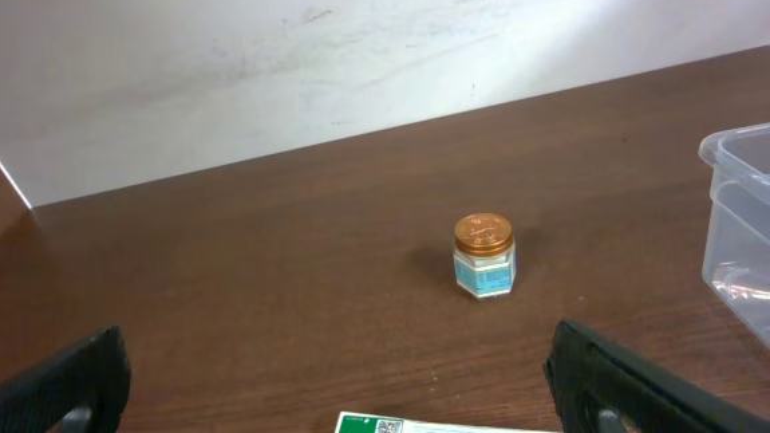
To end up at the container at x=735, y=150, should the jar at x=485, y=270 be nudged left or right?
Right.
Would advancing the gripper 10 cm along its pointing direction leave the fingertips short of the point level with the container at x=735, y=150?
Yep.
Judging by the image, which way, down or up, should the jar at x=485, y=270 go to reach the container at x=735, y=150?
Up.
